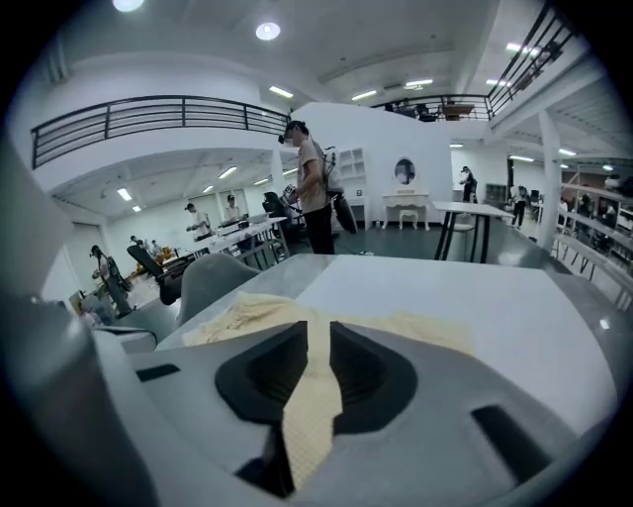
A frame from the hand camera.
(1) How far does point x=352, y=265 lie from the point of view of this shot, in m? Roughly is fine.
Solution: Depth: 0.47 metres.
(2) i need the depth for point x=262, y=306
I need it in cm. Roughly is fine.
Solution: Roughly 30 centimetres from the viewpoint.
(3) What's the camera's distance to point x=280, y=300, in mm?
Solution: Roughly 319 millimetres.
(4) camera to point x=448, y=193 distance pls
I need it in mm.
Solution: Roughly 2511 millimetres.
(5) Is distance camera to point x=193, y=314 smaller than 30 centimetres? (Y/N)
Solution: N
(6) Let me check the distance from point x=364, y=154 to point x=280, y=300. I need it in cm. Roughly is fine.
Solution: 381 centimetres or so.
